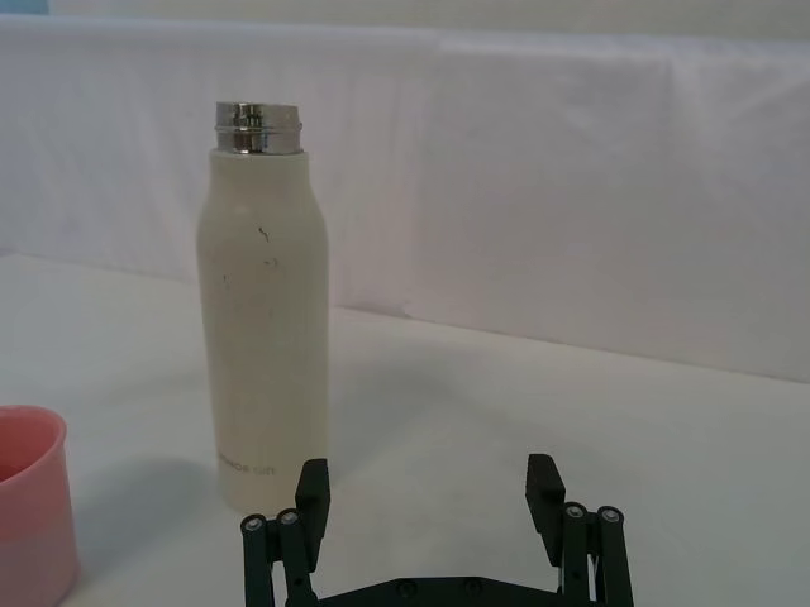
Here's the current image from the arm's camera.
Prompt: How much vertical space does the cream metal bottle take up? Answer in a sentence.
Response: It stands 218 mm high.

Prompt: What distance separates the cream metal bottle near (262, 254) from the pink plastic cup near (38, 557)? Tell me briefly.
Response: Around 165 mm, point to point.

